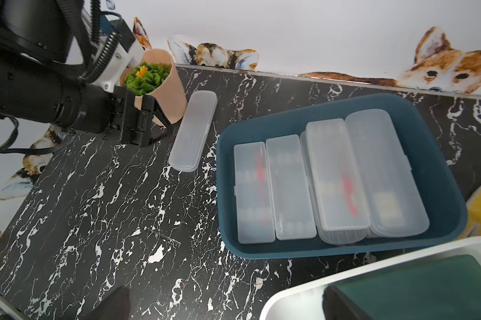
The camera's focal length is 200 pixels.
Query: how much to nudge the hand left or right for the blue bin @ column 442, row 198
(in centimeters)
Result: 30.9 cm right.
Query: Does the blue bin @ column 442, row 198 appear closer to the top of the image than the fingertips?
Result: Yes.
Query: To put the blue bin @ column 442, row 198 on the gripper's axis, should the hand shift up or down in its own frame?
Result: It's down in the gripper's frame.
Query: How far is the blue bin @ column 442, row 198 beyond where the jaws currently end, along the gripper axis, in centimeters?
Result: Around 18.9 cm forward.
